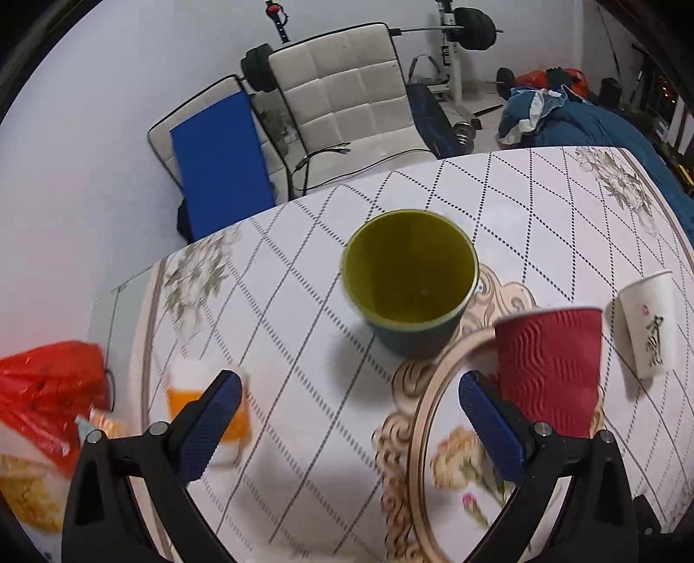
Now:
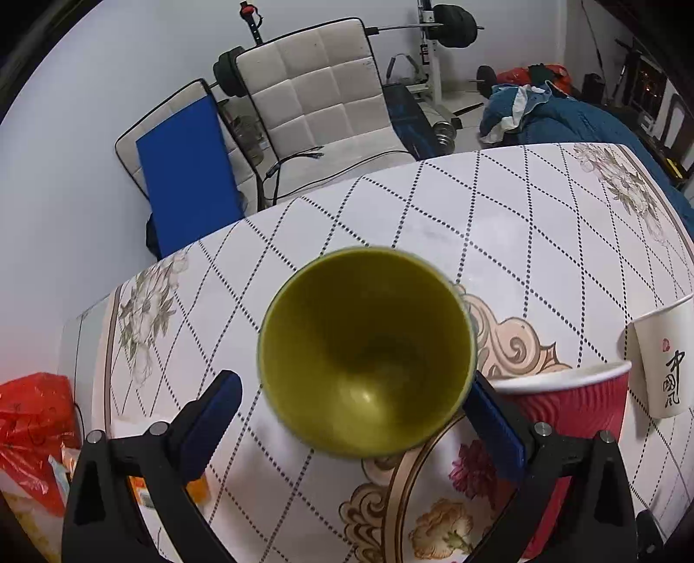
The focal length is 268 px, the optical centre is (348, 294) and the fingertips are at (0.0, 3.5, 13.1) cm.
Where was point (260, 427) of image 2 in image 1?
[307, 367]
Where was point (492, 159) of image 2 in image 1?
[501, 159]
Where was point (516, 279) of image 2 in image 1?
[517, 254]
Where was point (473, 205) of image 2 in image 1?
[483, 196]
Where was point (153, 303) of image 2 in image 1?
[204, 270]
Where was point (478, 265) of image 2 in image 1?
[487, 242]
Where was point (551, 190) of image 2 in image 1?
[551, 186]
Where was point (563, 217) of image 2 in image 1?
[560, 209]
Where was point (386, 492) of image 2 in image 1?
[413, 419]
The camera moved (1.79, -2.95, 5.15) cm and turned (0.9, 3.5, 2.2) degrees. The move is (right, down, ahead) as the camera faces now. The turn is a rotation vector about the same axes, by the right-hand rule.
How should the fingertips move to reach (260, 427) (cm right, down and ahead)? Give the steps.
Match in image 1: (307, 367)
Lens distortion: too large to triangulate
Estimated depth ≈ 17.2 cm
Right of the camera ≈ -6.5 cm
Down from the camera ≈ 9.8 cm
Offset = (right, down, depth) − fingertips = (-6.5, 9.8, 17.2) − (0.0, 3.5, 13.1) = (-6.5, 6.3, 4.1) cm
If I closed now, would that point be between the fingertips? no
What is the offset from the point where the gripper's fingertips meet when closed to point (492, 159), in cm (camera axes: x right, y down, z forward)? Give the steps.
Match in image 1: (501, 159)
Lens distortion: too large to triangulate
Estimated depth ≈ 22.7 cm
Right of the camera ≈ 15.3 cm
Down from the camera ≈ -14.3 cm
Offset = (right, down, depth) − fingertips = (15.3, -14.3, 22.7) − (0.0, 3.5, 13.1) = (15.3, -17.8, 9.6) cm
If I closed now, would that point be between the fingertips? no
